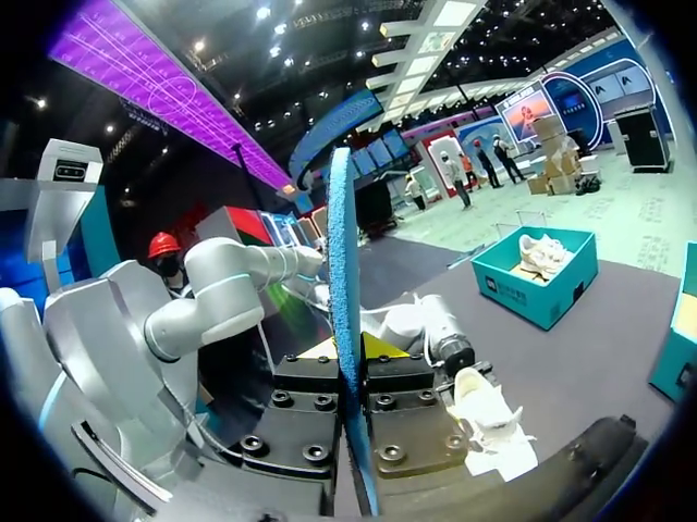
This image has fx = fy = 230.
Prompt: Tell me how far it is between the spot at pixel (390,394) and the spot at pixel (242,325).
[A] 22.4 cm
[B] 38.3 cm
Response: [B] 38.3 cm

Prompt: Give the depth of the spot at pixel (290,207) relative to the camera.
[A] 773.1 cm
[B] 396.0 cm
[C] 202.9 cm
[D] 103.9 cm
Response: [A] 773.1 cm

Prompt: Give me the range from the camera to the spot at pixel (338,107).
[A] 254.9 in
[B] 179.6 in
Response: [A] 254.9 in

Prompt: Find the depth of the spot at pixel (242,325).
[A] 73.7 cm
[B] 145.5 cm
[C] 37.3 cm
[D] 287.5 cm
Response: [C] 37.3 cm

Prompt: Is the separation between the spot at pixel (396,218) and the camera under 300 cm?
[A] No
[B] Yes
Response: [A] No

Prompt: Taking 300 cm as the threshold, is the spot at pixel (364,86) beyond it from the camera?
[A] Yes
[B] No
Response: [A] Yes

